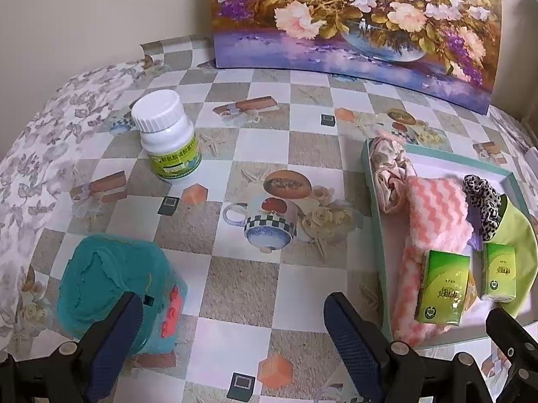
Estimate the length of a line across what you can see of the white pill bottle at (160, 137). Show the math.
True size: about 5.6 cm
Edge pixels: (142, 146), (193, 124)
Size in pixels = sqrt((193 - 142)^2 + (146 - 124)^2) = 56 px
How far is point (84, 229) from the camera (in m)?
0.289
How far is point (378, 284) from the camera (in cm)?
21.7
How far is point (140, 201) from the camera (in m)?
0.297
